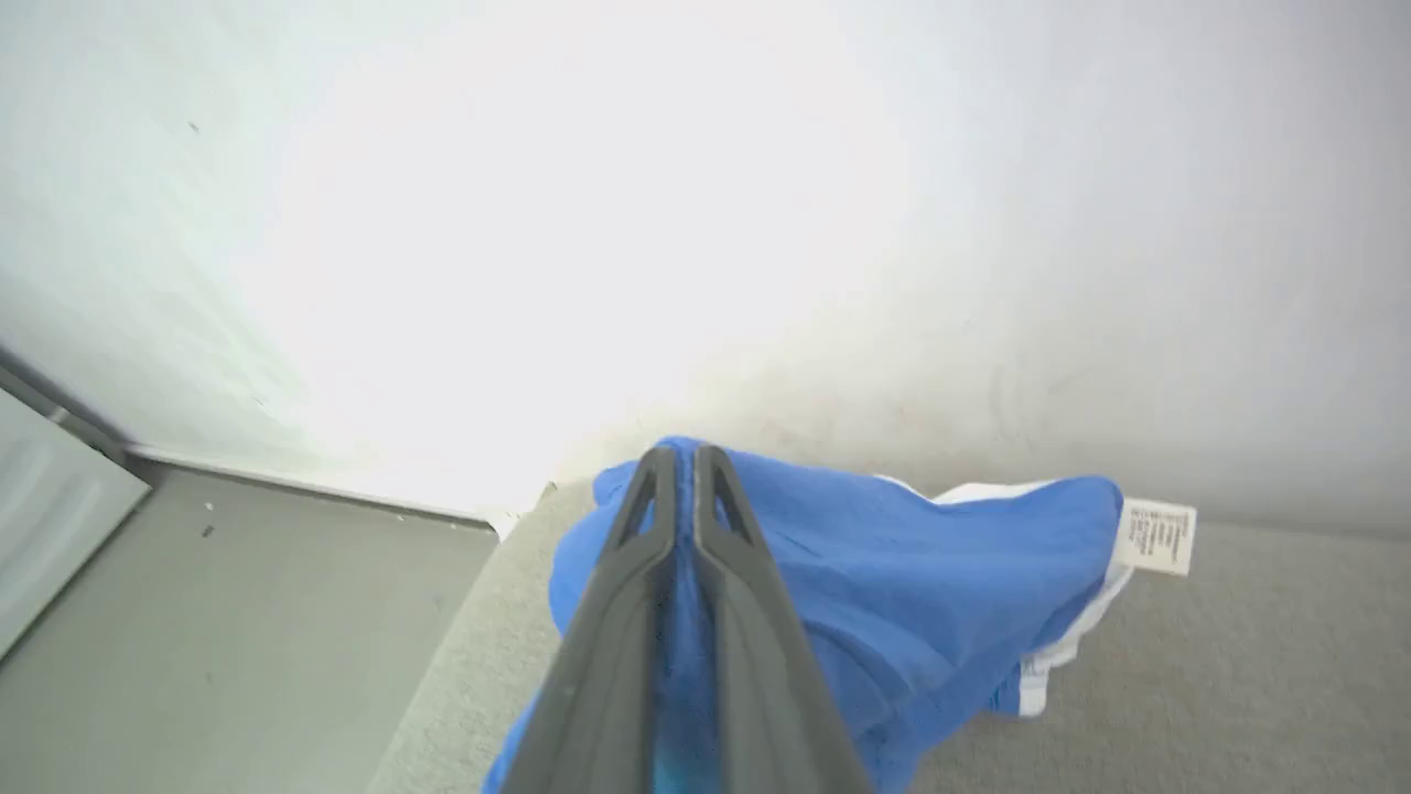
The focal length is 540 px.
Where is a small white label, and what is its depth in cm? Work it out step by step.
Pixel: (1156, 536)
Edge pixels: (1120, 532), (1193, 542)
Apparent span = sqrt((1193 - 1120)^2 + (542 - 532)^2) = 74 px
Real span ≈ 2.9 cm
Distance from the camera = focal length * real span / apparent span = 540 * 2.9 / 74 = 21.2 cm
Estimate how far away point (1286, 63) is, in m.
0.184
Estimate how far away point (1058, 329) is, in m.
0.302
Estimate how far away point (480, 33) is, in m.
0.271
